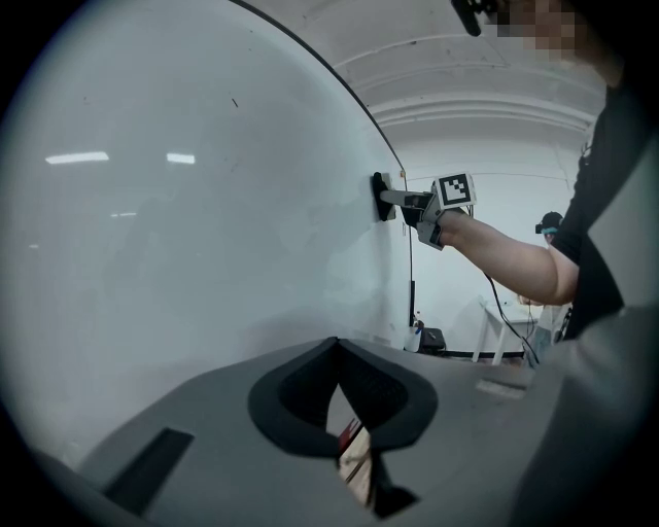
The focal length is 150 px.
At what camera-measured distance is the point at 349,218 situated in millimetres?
249

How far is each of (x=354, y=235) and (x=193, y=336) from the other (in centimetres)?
24.7

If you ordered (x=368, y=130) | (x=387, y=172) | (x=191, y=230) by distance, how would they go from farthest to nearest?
(x=387, y=172) > (x=368, y=130) > (x=191, y=230)

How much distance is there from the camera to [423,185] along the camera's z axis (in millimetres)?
1571

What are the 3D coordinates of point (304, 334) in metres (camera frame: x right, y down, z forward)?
(-0.031, 0.083, 0.168)

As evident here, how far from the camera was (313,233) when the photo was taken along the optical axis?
0.182m

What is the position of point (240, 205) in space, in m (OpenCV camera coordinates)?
(-0.074, -0.046, 0.112)

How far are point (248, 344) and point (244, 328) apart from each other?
1.5 centimetres

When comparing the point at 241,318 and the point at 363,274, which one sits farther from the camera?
the point at 363,274

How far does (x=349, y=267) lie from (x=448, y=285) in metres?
1.767

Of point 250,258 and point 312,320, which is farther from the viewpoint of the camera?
point 312,320

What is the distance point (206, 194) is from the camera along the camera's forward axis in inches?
3.56

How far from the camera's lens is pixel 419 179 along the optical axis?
1.590m

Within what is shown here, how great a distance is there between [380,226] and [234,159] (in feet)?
1.094

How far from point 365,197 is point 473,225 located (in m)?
0.218

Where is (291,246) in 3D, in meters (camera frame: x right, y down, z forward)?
(-0.040, -0.016, 0.156)

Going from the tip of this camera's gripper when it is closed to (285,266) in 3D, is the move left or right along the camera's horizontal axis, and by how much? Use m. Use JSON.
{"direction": "left", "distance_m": 0.053}

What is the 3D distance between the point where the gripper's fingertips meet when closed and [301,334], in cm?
7.4

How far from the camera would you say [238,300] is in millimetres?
112

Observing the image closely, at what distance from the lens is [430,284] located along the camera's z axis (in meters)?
1.564

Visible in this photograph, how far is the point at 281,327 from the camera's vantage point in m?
0.144

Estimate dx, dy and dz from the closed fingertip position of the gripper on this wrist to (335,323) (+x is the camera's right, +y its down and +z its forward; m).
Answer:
(-0.002, 0.036, 0.106)

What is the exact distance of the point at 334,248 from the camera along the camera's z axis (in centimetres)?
21.4

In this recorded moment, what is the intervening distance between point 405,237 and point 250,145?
2.099 ft

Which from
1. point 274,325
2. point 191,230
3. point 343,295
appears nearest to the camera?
point 191,230

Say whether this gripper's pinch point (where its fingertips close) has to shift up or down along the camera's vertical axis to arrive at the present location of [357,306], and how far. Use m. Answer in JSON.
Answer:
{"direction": "down", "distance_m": 0.026}

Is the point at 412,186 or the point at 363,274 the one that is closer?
the point at 363,274
